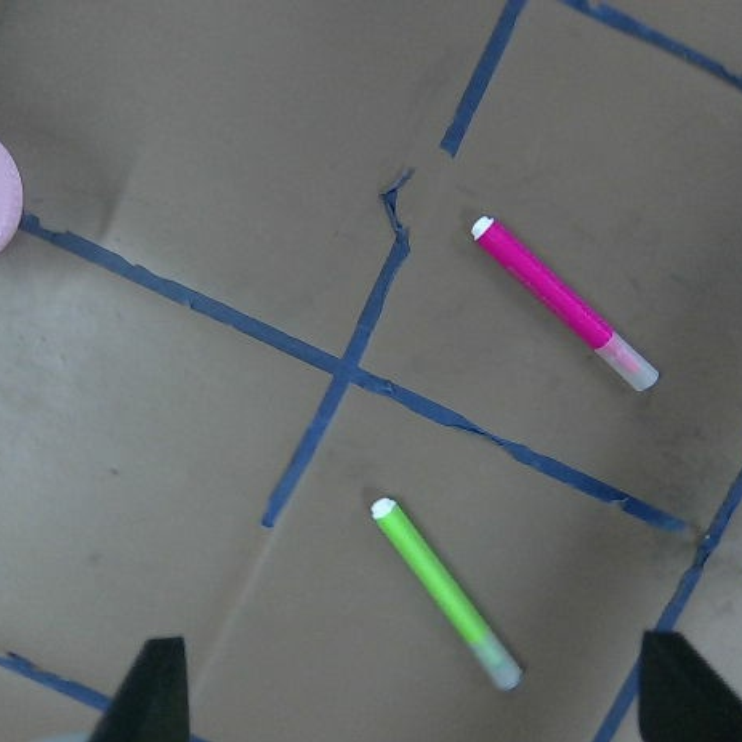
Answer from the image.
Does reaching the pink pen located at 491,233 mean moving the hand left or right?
Right

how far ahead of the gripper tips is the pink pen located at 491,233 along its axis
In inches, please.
10.3 inches

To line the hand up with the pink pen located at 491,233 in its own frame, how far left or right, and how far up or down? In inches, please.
2.5 inches to the right; 4.7 inches up

